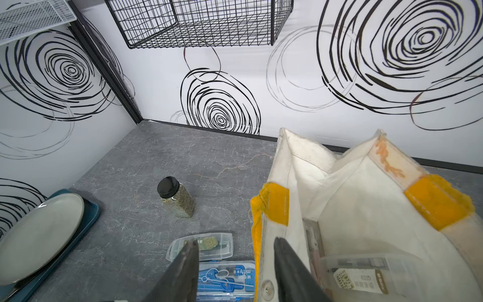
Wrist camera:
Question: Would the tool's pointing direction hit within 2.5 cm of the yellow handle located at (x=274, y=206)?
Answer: no

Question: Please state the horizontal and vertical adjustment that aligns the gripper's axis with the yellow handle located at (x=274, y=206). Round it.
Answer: Go 4 cm to the right and 4 cm down.

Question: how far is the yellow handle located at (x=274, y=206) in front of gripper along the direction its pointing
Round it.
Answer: The yellow handle located at (x=274, y=206): 7 cm.

